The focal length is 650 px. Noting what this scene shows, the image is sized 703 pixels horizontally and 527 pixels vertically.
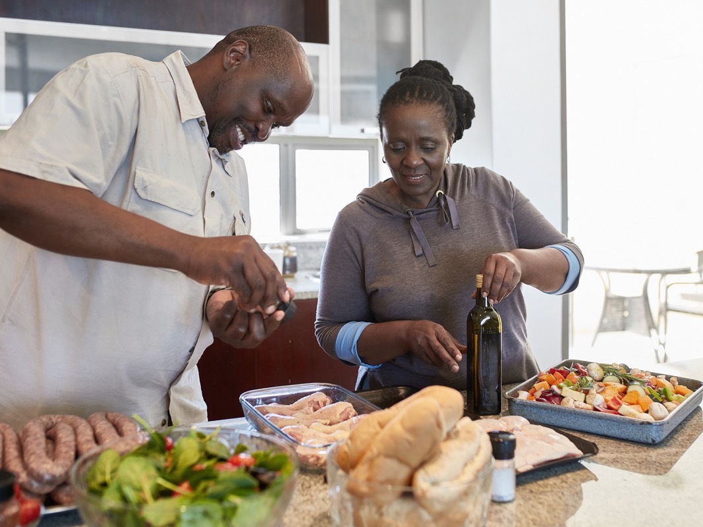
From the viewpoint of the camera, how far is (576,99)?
3.37 m

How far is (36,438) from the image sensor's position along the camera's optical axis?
0.95 m

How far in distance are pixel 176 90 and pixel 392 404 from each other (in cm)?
85

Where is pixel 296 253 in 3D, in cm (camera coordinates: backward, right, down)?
(-361, -31, -5)

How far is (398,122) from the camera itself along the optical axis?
175 cm

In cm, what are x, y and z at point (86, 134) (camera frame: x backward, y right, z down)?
(-120, -49, -24)

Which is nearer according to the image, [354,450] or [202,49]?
[354,450]

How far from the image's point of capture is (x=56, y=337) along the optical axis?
1.32m

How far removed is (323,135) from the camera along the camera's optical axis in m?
3.37

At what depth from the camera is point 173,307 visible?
138cm

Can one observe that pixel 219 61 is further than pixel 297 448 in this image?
Yes

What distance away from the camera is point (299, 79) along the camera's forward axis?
1389 millimetres

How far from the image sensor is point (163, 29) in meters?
3.40

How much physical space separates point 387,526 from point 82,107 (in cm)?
91

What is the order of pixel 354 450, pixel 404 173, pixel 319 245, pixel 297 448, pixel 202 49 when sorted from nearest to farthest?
pixel 354 450, pixel 297 448, pixel 404 173, pixel 202 49, pixel 319 245

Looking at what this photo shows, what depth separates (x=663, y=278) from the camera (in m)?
3.78

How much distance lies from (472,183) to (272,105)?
74 cm

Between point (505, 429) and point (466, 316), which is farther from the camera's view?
point (466, 316)

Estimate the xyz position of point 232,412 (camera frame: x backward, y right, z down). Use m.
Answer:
(-2.99, -0.54, 0.68)

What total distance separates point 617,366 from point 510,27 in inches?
78.7

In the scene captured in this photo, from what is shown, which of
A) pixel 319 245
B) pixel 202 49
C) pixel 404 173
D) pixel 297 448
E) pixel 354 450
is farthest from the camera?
pixel 319 245

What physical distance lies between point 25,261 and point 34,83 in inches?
76.0

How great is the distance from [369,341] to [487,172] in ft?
2.11
